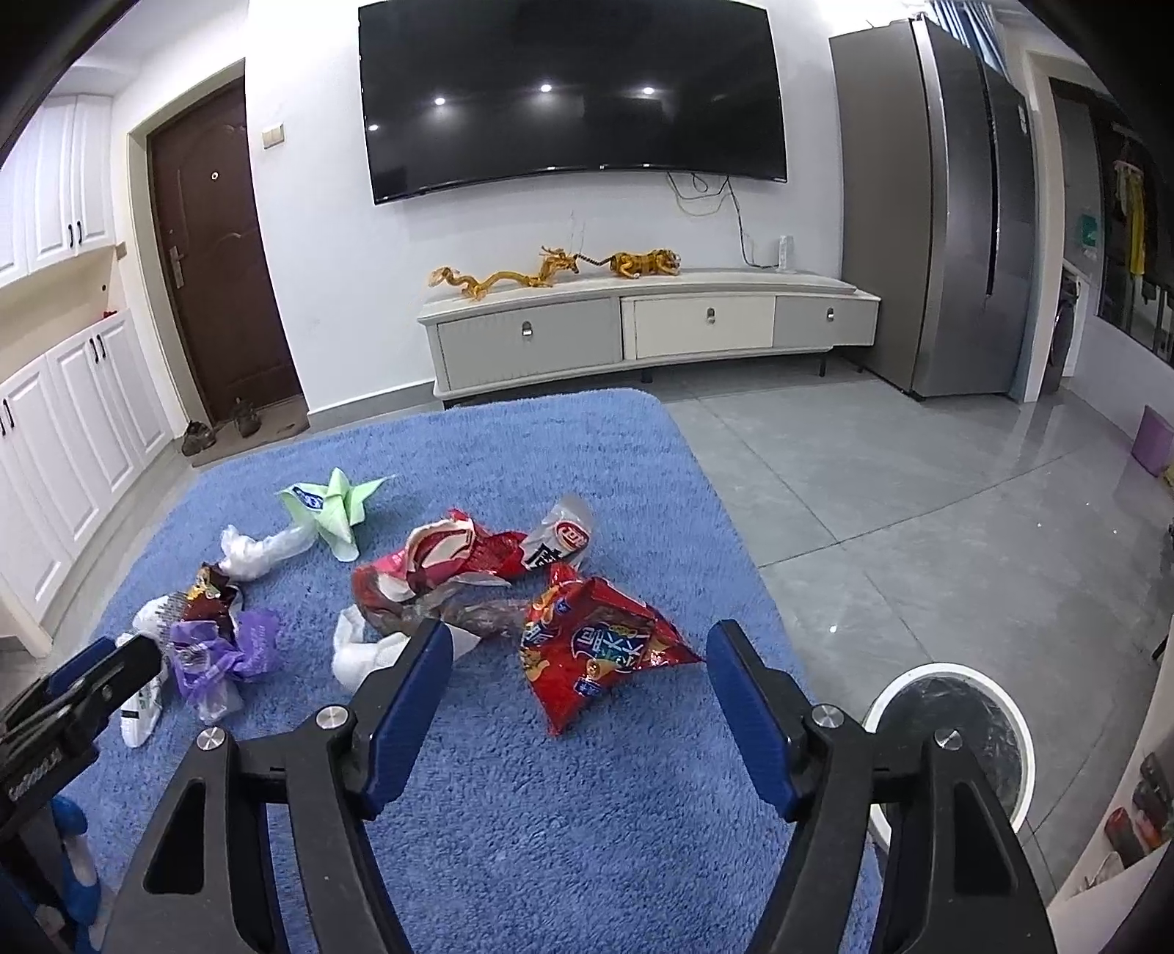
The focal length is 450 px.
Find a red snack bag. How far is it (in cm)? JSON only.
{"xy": [595, 646], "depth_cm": 18.1}
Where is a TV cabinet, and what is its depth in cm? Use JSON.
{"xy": [646, 331], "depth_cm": 141.1}
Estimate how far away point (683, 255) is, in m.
1.525
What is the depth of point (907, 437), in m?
1.242
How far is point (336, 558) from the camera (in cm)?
28.4
